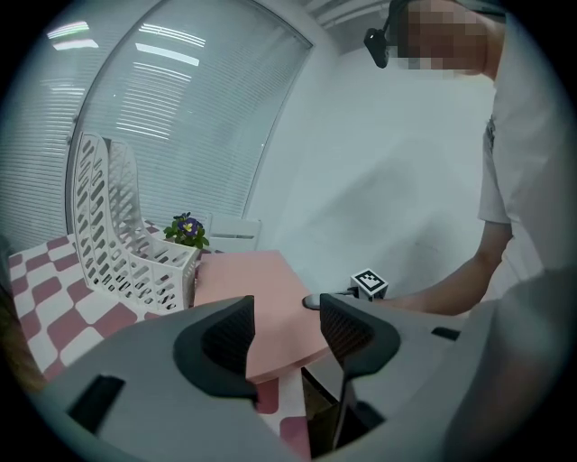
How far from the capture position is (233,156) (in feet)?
2.264

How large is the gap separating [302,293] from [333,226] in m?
0.490

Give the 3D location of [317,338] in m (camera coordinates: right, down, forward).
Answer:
(0.043, 0.172, 0.179)

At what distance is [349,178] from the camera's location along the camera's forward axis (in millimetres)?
641

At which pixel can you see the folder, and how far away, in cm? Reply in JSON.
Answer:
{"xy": [261, 289], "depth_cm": 25.6}

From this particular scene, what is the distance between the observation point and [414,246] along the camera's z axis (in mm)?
406

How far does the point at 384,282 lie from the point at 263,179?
2.704 ft

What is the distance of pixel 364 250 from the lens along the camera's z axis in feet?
1.824

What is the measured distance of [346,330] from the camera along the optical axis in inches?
2.51

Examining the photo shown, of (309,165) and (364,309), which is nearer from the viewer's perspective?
(364,309)

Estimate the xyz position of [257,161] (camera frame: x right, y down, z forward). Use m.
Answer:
(-0.205, -0.434, 0.783)

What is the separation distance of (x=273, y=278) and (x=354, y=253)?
1.476ft

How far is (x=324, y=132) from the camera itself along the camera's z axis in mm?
780

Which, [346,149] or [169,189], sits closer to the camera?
[169,189]

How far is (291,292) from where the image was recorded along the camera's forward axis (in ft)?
0.856

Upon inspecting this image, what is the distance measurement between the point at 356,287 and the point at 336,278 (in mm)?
418

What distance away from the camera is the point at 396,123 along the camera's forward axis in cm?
45.7

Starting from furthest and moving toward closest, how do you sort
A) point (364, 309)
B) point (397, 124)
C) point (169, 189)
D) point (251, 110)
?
point (251, 110)
point (169, 189)
point (397, 124)
point (364, 309)
